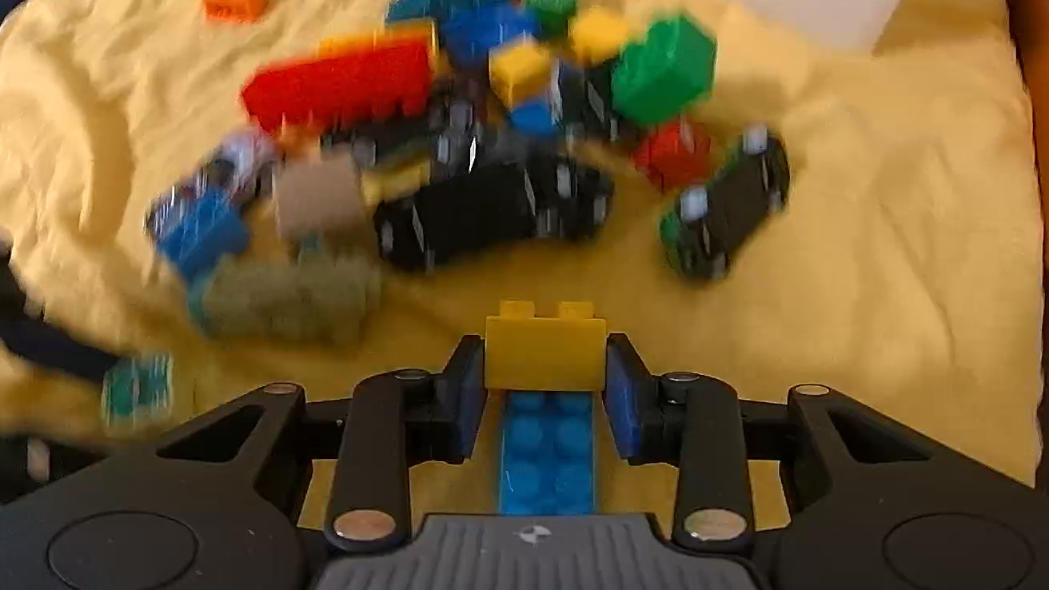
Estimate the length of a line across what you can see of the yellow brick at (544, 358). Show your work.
Real size: about 1.8 cm
Endpoints: (543, 391), (546, 315)
Size in pixels = sqrt((546 - 543)^2 + (391 - 315)^2) = 76 px
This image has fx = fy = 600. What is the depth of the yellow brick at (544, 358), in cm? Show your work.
Depth = focal length * real size / size in pixels = 600 * 1.8 / 76 = 14.2 cm
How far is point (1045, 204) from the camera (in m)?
0.217
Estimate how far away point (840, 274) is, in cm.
18.8
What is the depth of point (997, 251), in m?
0.189
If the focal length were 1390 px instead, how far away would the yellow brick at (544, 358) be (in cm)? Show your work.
Depth = focal length * real size / size in pixels = 1390 * 1.8 / 76 = 32.9 cm
